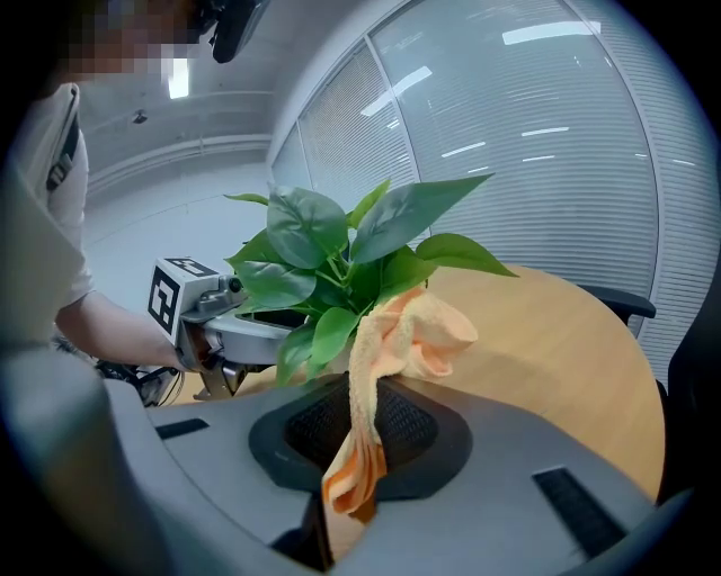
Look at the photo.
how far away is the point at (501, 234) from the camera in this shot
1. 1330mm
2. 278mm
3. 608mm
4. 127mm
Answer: 3
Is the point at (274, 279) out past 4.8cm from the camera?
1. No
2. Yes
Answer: 2
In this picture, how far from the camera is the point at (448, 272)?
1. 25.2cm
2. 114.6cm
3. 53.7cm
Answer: 3
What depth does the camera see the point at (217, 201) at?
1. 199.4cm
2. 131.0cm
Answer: 1
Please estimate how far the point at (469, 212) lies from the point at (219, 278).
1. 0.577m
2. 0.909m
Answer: 2
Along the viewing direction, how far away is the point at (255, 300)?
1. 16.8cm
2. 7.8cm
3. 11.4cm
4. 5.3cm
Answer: 3
